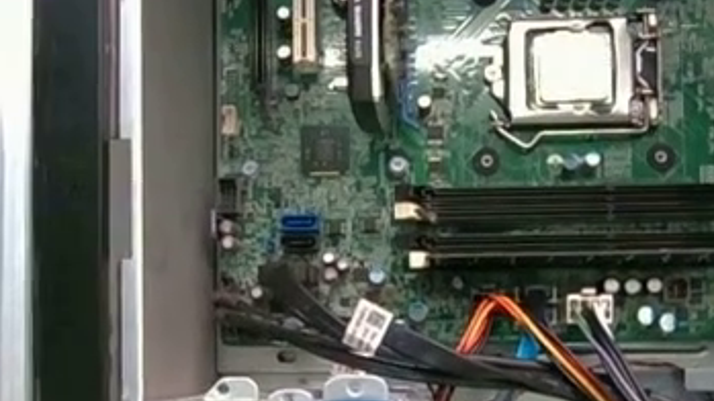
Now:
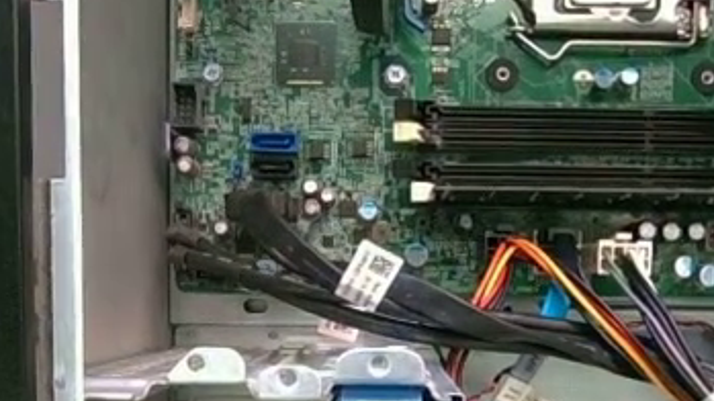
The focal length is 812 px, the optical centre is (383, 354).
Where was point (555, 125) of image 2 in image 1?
[531, 201]
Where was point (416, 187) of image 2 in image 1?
[413, 255]
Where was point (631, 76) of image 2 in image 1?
[594, 158]
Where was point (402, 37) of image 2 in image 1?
[402, 134]
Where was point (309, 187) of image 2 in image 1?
[328, 257]
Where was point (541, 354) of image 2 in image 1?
[516, 390]
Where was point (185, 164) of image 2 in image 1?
[228, 242]
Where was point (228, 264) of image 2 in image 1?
[259, 321]
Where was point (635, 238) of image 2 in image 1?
[598, 292]
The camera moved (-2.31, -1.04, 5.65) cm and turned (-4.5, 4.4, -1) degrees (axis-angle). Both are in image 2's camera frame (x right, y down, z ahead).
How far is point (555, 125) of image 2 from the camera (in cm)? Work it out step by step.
In image 1: (531, 201)
Lens distortion: small
Without the rotation = (531, 201) rotated by (4.5, -4.4, 1) degrees = (473, 138)
Shift in x = 473 − 555 = -82 px
Pixels from centre = 473 − 383 = 90 px
Depth = (focal length × move right − pixels from centre × move ahead) ÷ shift = (812 × (-2.31) − 90 × 5.65) ÷ (-82) = (-1875.72 − 508.5) ÷ (-82) = -2384.22 ÷ (-82) = 29.1 cm
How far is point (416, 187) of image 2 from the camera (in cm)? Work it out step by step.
In image 1: (413, 255)
Lens distortion: small
Without the rotation = (413, 255) rotated by (4.5, -4.4, 1) degrees = (353, 189)
Shift in x = 353 − 416 = -63 px
Pixels from centre = 353 − 383 = -30 px
Depth = (focal length × move right − pixels from centre × move ahead) ÷ shift = (812 × (-2.31) − (-30) × 5.65) ÷ (-63) = (-1875.72 − (-169.5)) ÷ (-63) = -1706.22 ÷ (-63) = 27.1 cm
